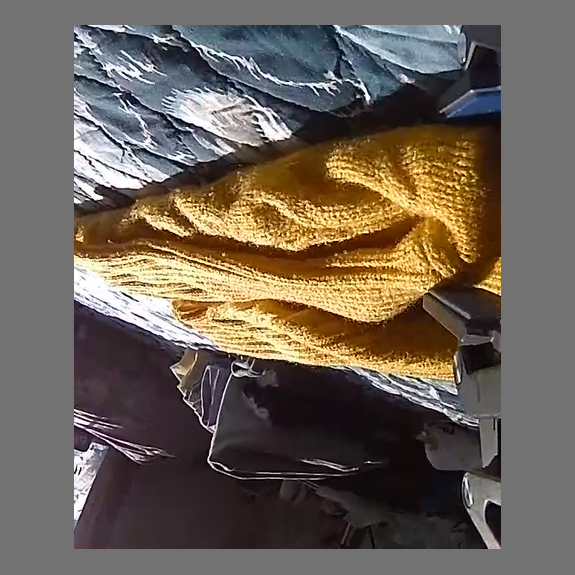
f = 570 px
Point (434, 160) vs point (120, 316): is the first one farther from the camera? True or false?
False.
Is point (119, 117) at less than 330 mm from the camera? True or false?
True.
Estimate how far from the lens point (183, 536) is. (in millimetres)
2184
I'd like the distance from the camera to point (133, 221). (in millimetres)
264
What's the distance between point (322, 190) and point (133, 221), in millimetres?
133
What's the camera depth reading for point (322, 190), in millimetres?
161
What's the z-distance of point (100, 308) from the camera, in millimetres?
1039
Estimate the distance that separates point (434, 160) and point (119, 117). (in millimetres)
142
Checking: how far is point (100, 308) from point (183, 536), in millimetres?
1525
